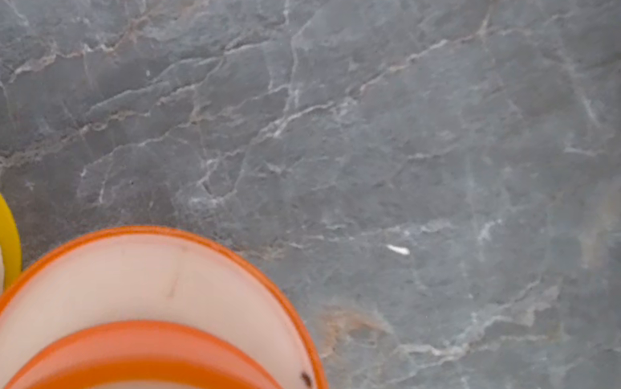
For this image, determine the depth of the spot at [151, 165]. (in inches) Return JSON.

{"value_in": 5.7}

Would you say the spot at [332, 83] sits under 13 inches away from the camera? Return JSON.

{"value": true}

The spot at [33, 203] — depth, in inches? Return JSON.

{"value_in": 5.3}

how far past the spot at [127, 301] is the spot at [586, 360], depth-wise
(in inches) Return JSON.

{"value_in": 3.2}

